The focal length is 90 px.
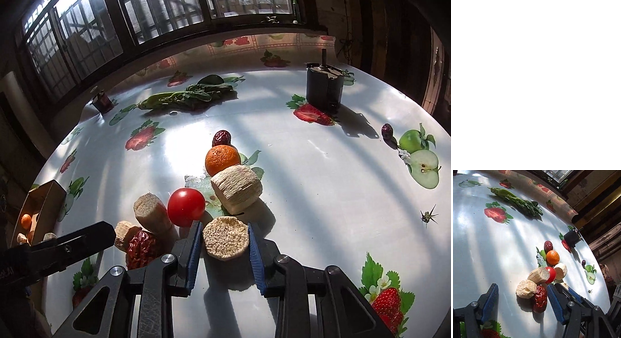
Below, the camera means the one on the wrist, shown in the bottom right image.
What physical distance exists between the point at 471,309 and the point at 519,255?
128 millimetres

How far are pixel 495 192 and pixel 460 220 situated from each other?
0.154 meters

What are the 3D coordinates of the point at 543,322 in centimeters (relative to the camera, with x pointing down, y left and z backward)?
(11.9, -1.6, -13.2)

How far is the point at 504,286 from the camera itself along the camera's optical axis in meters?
0.125

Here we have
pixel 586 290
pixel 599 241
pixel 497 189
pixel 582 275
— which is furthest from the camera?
pixel 599 241

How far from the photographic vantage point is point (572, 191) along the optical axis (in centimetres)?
104.8

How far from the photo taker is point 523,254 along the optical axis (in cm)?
17.9

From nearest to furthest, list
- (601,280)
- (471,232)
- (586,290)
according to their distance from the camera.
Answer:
(471,232)
(586,290)
(601,280)

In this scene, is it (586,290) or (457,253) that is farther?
(586,290)

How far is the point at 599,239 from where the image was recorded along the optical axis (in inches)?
89.64

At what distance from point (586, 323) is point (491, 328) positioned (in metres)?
0.110

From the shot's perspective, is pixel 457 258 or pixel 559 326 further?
pixel 559 326

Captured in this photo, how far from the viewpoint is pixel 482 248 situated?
130mm

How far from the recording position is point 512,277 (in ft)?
0.461

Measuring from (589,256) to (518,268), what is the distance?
15.65 inches

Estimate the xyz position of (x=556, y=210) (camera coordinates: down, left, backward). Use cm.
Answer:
(-25.7, -12.3, -51.4)

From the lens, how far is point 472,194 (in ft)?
0.576

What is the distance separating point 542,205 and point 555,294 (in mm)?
447

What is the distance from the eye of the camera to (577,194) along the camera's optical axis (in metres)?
1.083

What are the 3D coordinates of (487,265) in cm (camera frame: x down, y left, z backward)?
(1.7, 7.1, -12.3)

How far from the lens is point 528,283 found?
0.409 feet

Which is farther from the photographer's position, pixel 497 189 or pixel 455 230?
pixel 497 189

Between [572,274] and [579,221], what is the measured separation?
1.222 meters
